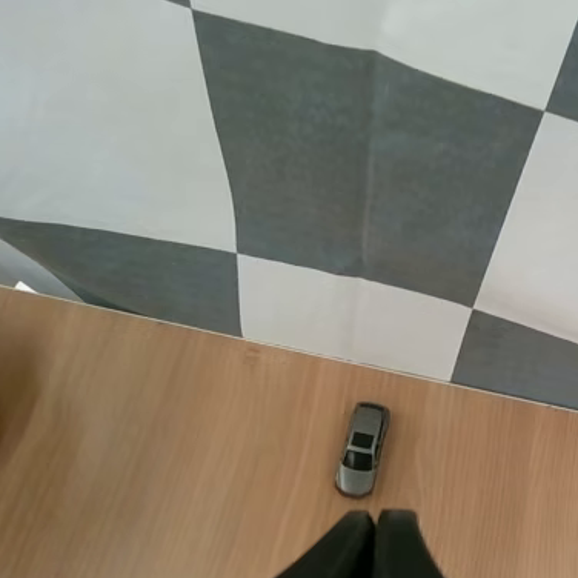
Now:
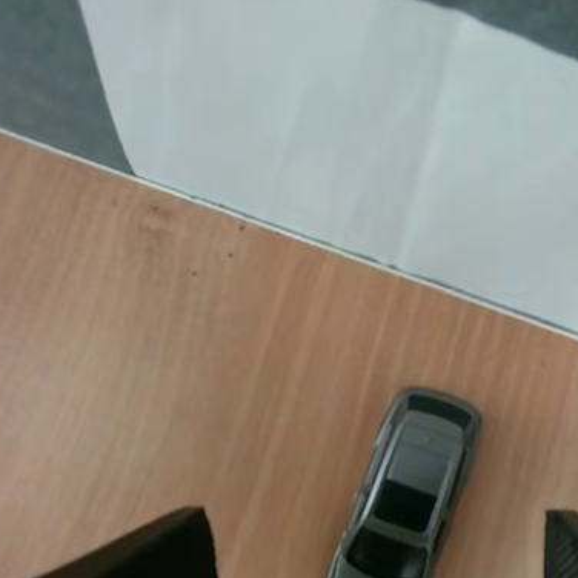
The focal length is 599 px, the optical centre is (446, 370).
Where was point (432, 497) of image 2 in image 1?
[372, 436]
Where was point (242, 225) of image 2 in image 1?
[286, 351]
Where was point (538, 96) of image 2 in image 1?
[387, 297]
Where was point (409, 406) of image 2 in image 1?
[360, 407]
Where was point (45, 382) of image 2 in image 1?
[217, 419]
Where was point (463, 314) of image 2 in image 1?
[379, 375]
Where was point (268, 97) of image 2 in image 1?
[300, 305]
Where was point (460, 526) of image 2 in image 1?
[387, 457]
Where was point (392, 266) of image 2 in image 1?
[349, 360]
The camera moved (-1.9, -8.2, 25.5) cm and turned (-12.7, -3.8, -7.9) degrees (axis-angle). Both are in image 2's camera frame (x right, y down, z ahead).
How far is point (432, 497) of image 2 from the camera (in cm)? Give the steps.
In image 1: (372, 436)
Lens distortion: small
Without the rotation = (372, 436) rotated by (12.7, 3.8, 7.9) degrees = (413, 295)
Parallax in y = 295 − 497 = -202 px
Pixels from centre = 295 − 370 = -75 px
Depth = (focal length × move down − pixels from centre × move ahead) / parallax = (599 × (-8.2) − (-75) × 25.5) / (-202) = (-4911.8 − (-1912.5)) / (-202) = -2999.3 / (-202) = 14.8 cm
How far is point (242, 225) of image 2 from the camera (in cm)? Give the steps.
In image 1: (286, 351)
Lens distortion: small
Without the rotation = (286, 351) rotated by (12.7, 3.8, 7.9) degrees = (336, 197)
Parallax in x = 336 − 242 = 94 px
Pixels from centre = 336 − 446 = -110 px
Depth = (focal length × move right − pixels from centre × move ahead) / parallax = (599 × (-1.9) − (-110) × 25.5) / 94 = (-1138.1 − (-2805)) / 94 = 1666.9 / 94 = 17.7 cm
